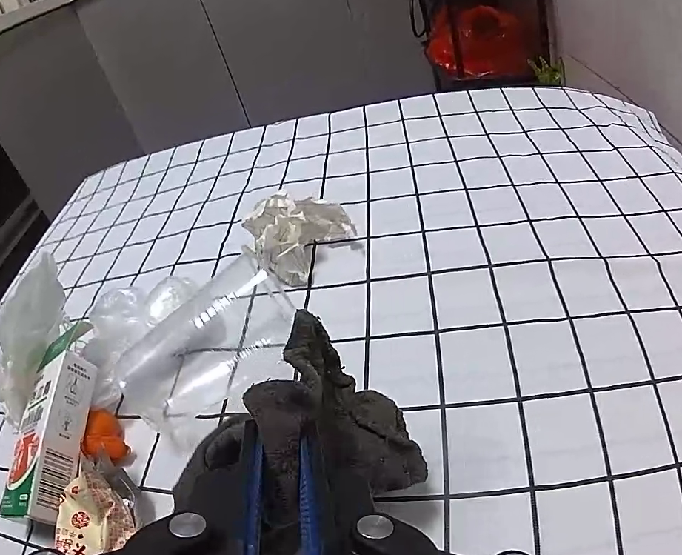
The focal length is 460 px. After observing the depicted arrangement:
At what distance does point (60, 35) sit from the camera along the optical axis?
90.5 cm

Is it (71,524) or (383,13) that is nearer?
(71,524)

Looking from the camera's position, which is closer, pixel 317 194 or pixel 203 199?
pixel 317 194

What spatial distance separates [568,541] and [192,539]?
0.162 m

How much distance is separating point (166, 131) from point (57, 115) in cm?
38.7

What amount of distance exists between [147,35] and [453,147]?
3.423 ft

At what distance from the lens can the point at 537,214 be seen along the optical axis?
30.7cm

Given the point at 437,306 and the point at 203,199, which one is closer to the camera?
the point at 437,306

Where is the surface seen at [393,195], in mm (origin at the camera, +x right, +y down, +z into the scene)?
(43, -65, 358)

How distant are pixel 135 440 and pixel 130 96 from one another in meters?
1.227

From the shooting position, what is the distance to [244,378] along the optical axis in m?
0.251

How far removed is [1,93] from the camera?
713 millimetres

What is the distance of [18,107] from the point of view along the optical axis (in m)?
0.766

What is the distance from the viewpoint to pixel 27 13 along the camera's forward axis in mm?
763

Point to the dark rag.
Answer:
(335, 413)

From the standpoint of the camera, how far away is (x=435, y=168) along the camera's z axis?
37.7 cm

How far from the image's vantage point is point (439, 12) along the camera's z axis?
0.837 m

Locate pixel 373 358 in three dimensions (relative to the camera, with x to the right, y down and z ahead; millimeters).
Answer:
(18, 43, 244)
